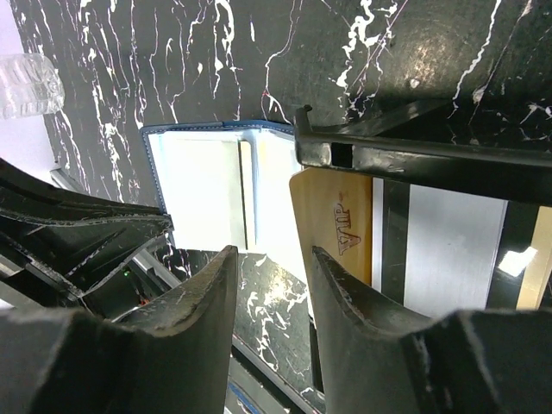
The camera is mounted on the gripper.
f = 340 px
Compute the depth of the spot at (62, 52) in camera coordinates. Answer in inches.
About 15.5 in

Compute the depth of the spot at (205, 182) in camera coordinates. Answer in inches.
About 9.2 in

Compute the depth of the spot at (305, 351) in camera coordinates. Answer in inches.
About 11.2 in

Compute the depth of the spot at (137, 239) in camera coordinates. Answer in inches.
About 9.8 in

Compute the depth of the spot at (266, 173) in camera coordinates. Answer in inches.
About 8.6 in

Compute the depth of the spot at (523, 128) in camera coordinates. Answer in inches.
About 5.0 in

